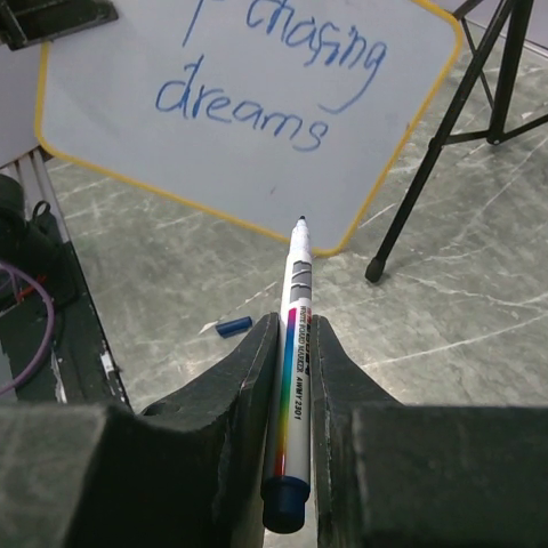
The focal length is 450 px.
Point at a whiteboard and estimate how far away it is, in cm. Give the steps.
Location: (265, 113)
Endpoints: (102, 27), (405, 140)
Span in pixels = √((405 - 102)² + (140 - 27)²) = 323 px
Physical span ≈ 30.0 cm
Distance = focal length × physical span / span in pixels = 450 × 30.0 / 323 = 41.8 cm
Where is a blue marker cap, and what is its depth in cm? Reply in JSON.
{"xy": [285, 493], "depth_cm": 9.1}
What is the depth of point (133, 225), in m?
0.65
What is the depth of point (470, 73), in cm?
42.2
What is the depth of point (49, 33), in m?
0.38
